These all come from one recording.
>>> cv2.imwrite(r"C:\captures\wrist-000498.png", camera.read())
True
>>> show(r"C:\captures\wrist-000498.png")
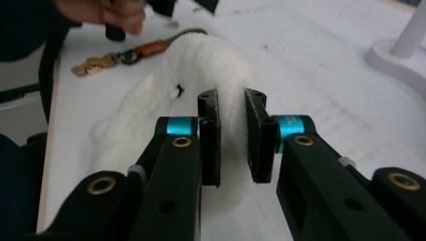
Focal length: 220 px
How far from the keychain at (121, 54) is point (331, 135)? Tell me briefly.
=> Just about 262 mm.
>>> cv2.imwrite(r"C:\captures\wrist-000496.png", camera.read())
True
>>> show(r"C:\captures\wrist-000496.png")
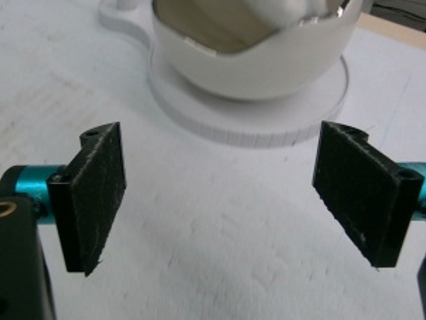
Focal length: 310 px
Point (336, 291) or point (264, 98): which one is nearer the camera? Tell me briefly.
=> point (336, 291)
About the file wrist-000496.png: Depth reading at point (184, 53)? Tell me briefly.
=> Estimated at 185 mm.
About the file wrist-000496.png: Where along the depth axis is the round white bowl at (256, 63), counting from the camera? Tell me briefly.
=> Estimated at 172 mm.
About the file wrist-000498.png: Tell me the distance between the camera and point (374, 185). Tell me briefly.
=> Depth: 61 mm.
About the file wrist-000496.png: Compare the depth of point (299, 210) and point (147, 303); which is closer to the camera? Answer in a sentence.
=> Point (147, 303) is closest.
